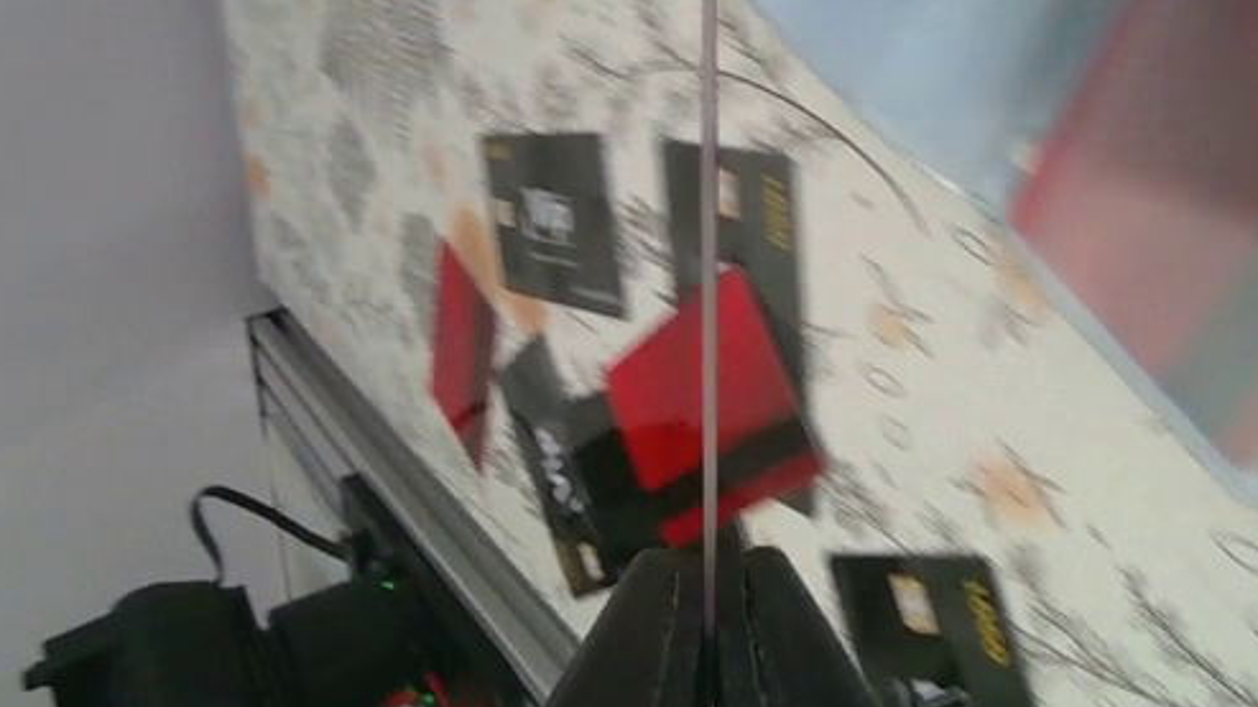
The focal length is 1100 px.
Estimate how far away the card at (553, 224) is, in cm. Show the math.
True size ≈ 5.2 cm
Edges: (543, 135), (562, 302)
Size in the image = √((562 − 543)² + (302 − 135)²) = 168 px
Distance from the camera = focal length × true size ÷ size in the image = 1100 × 5.2 ÷ 168 = 34.0 cm
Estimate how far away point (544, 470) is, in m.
0.380
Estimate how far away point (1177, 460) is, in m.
0.171
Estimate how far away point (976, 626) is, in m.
0.216
